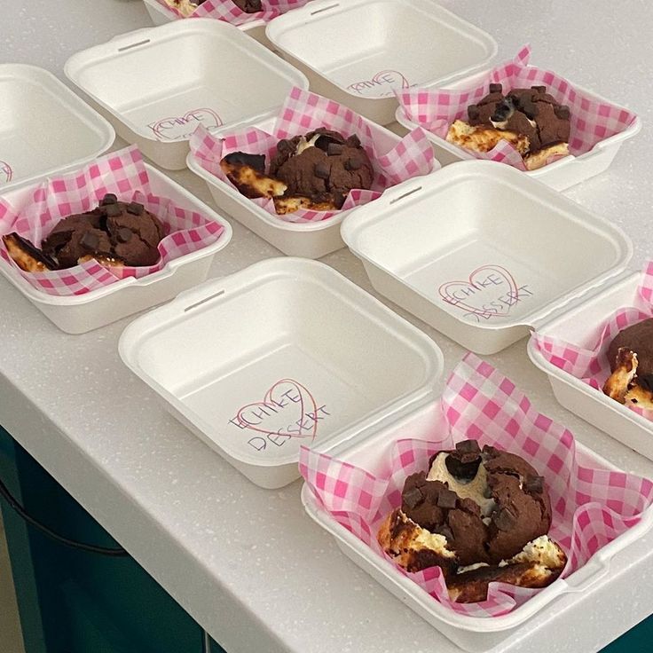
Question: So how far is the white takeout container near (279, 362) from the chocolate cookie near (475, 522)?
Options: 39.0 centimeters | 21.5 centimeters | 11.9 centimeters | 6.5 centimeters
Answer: 21.5 centimeters

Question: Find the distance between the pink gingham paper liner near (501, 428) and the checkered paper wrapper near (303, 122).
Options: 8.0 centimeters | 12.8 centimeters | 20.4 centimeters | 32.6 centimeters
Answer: 32.6 centimeters

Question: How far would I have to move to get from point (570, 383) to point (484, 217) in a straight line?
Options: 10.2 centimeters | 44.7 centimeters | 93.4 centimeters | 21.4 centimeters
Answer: 21.4 centimeters

